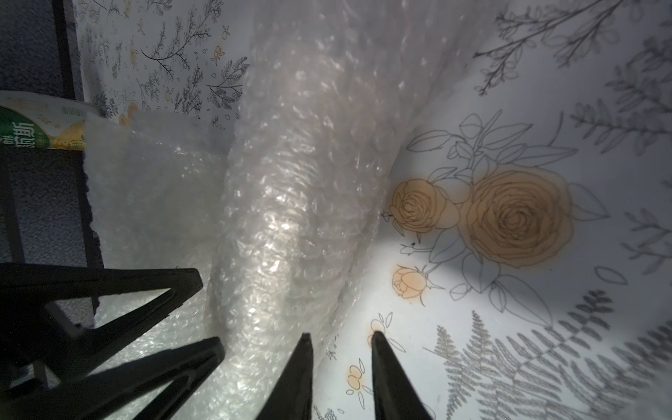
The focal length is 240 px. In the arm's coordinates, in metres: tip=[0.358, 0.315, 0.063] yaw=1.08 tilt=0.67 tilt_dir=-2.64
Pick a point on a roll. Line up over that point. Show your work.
Roll: at (302, 200)
Spot straight below the gripper: (387, 297)
Error right in the picture ≈ -0.011 m
Error up in the picture ≈ 0.055 m
Picture right, in the arm's axes = (cos(yaw), sin(yaw)) = (cos(1.08), sin(1.08)) = (0.471, 0.882)
Picture up, in the arm's axes = (-sin(yaw), cos(yaw)) = (-0.882, 0.471)
Move = error right * picture right + error up * picture up = -0.011 * (0.471, 0.882) + 0.055 * (-0.882, 0.471) = (-0.054, 0.016) m
Target = tip + move = (0.358, 0.315) + (-0.054, 0.016) = (0.304, 0.331) m
Length of the move = sqrt((-0.054)^2 + 0.016^2) = 0.056 m
Lined up before the move (within 0.02 m)? 0.056 >= 0.02, so no
